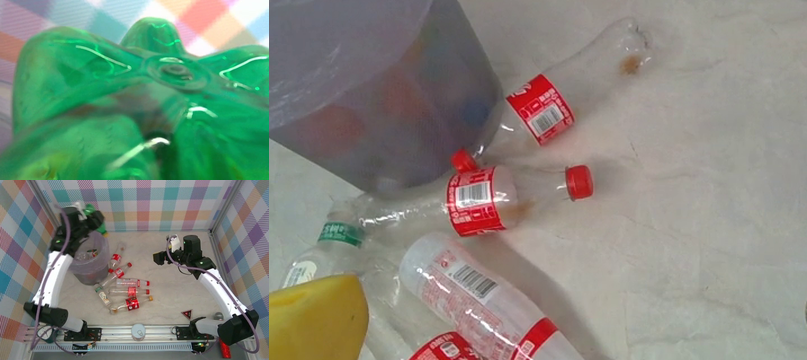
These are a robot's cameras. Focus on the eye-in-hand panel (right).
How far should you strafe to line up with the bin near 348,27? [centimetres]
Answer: left: 16 centimetres
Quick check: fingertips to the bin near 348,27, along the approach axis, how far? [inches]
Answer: about 9 inches
